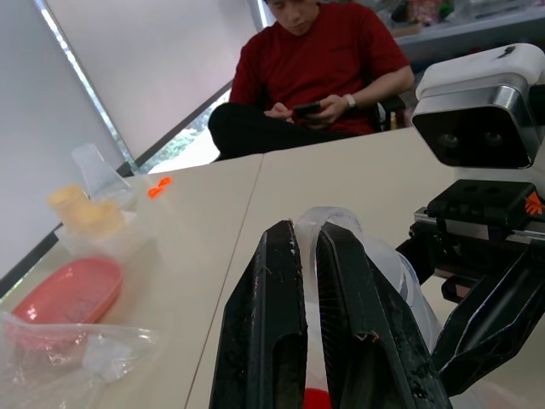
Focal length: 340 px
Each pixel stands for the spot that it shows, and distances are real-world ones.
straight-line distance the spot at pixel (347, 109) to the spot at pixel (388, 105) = 144 mm
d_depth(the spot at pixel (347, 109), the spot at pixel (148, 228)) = 441 mm
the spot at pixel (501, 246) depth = 134 mm
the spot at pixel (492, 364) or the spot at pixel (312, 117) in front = The spot at pixel (492, 364)
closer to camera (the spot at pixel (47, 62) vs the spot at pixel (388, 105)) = The spot at pixel (47, 62)
